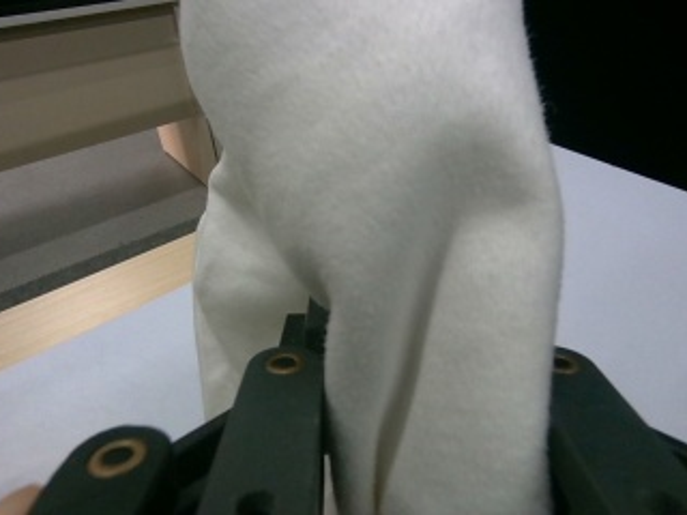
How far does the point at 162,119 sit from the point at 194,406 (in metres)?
1.50

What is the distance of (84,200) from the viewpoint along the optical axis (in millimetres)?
1875

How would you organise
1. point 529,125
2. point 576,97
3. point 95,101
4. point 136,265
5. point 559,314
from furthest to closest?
point 95,101, point 576,97, point 136,265, point 559,314, point 529,125

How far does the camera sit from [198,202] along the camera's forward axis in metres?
1.83

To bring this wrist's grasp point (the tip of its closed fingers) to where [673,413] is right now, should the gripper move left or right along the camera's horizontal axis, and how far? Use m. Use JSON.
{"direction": "right", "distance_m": 0.178}

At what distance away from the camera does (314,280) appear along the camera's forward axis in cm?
7.0

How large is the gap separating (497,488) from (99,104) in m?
1.65

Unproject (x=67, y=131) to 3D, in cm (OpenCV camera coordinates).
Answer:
(-83.3, -38.0, 141.9)

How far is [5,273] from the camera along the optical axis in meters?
1.53

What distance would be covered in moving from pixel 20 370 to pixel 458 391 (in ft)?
1.17

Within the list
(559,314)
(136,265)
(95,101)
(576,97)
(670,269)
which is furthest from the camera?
(95,101)

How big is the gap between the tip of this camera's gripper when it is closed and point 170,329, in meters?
0.27

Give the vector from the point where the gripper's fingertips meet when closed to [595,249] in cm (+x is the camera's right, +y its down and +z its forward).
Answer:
(19.6, -1.4, 26.4)

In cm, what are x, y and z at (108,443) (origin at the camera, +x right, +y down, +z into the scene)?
(-3.3, 2.6, 6.5)

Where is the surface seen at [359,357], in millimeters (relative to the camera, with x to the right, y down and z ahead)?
(2, 15, 68)

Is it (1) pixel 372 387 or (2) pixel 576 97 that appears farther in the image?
(2) pixel 576 97

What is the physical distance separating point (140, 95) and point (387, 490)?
1.67 meters

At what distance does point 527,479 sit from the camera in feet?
0.20

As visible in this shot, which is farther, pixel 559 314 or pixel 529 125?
pixel 559 314

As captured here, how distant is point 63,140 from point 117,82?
0.24 meters

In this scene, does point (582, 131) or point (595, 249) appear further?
point (582, 131)

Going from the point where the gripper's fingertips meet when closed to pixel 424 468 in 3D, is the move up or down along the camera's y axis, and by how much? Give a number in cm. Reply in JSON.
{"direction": "down", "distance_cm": 2.2}

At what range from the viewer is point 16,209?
1.85 metres

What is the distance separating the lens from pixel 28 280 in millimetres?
1495

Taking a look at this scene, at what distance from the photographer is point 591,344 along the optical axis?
11.88 inches

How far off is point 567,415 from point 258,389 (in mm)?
46

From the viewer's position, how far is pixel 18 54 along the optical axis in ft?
4.09
